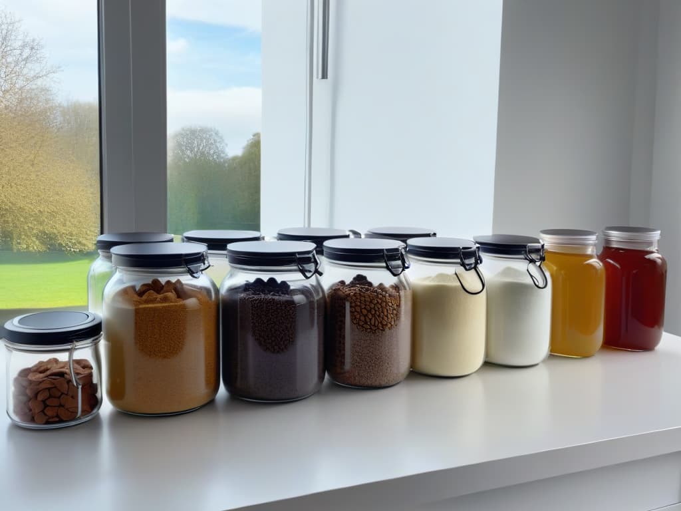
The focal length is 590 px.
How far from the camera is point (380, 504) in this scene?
636mm

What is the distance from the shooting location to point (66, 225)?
1.34 meters

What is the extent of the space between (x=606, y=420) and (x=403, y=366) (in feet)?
0.96

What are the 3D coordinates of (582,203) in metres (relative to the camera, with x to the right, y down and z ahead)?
(0.62, -0.13, 1.52)

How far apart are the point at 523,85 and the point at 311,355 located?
36.2 inches

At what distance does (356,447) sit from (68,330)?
382 millimetres

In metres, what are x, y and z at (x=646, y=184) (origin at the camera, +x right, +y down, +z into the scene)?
(0.81, -0.19, 1.57)

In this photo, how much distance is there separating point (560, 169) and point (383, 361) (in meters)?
0.85

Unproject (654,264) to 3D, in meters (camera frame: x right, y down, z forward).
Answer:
(0.60, 0.02, 1.12)

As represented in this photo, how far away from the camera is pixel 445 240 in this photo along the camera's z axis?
99 cm

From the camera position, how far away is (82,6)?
4.22 feet

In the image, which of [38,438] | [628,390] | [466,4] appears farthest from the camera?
[466,4]

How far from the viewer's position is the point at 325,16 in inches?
81.1

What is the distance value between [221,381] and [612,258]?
2.56 feet

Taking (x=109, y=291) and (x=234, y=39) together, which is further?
(x=234, y=39)

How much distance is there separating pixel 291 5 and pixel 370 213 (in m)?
0.81

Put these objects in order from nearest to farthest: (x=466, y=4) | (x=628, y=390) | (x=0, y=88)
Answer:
(x=628, y=390) → (x=0, y=88) → (x=466, y=4)

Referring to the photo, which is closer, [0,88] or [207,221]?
[0,88]

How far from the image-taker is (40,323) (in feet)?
2.49

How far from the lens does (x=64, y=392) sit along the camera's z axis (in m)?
0.73

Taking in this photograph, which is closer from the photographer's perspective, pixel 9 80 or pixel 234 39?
pixel 9 80

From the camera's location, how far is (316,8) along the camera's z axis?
206 cm

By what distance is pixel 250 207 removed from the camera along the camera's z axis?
6.63 feet
